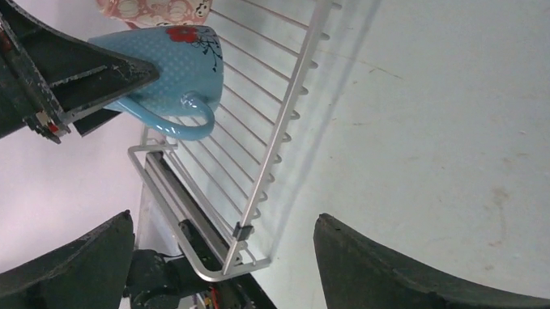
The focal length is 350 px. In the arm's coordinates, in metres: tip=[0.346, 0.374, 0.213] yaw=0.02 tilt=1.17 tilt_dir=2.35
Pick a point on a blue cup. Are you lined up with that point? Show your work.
Blue cup: at (180, 48)
Spot straight below the gripper: (455, 179)
Gap right in the picture ≈ -0.146 m
Gap up in the picture ≈ 0.100 m
Picture right, in the arm's axes = (cos(yaw), sin(yaw)) = (cos(0.02), sin(0.02)) = (1.000, 0.020)
Picture up, in the arm's axes = (-sin(yaw), cos(yaw)) = (-0.020, 1.000)
Move = gap right × picture right + gap up × picture up = -0.146 × (1.000, 0.020) + 0.100 × (-0.020, 1.000) = (-0.148, 0.097) m
Target = tip + move = (0.346, 0.374) + (-0.148, 0.097) = (0.198, 0.471) m
Length of the move = √((-0.148)² + 0.097²) = 0.177 m
Lined up (within 0.02 m)? 0.177 ≥ 0.02, so no
